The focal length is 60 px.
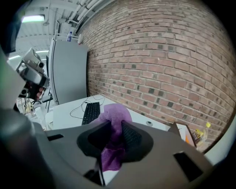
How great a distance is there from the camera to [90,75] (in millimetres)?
901

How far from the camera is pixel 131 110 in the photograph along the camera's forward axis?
54.1 centimetres

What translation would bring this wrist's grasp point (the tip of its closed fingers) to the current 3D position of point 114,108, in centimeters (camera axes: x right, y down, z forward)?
(0.0, -1.9, 1.0)

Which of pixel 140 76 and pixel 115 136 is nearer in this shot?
pixel 115 136

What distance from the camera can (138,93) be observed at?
479 mm

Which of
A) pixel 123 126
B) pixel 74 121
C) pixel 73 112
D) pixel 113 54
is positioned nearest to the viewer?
pixel 123 126

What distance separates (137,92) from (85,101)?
0.56m

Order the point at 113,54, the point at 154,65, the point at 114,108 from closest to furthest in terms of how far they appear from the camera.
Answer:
1. the point at 114,108
2. the point at 154,65
3. the point at 113,54

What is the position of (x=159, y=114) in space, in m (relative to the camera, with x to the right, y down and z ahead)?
(0.366, 0.187, 0.395)

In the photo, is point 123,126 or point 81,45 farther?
point 81,45

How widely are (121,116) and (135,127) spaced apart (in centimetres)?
3.8

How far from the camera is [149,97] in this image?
42.6 cm

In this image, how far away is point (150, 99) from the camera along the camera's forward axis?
0.42 metres

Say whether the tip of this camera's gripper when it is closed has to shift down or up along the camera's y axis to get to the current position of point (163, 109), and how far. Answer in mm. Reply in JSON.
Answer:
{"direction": "down", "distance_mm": 79}

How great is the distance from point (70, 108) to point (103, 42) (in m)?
0.87

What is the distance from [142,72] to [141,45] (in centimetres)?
23.1

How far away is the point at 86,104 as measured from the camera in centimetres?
54.0

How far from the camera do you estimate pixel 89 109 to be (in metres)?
0.43

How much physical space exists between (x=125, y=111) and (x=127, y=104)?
1.509 ft

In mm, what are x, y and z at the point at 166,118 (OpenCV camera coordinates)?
(421, 225, 364)

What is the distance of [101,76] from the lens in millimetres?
722

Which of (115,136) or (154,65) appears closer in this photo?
(115,136)

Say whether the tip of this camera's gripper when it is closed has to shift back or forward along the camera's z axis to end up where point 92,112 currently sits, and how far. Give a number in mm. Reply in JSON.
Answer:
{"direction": "forward", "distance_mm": 293}

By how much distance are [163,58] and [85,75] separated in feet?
3.35

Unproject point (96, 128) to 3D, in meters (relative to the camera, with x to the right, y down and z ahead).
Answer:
(-0.029, 0.049, 0.067)

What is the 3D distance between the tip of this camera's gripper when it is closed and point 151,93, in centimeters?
42.1

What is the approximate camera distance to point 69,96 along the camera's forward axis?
70.2cm
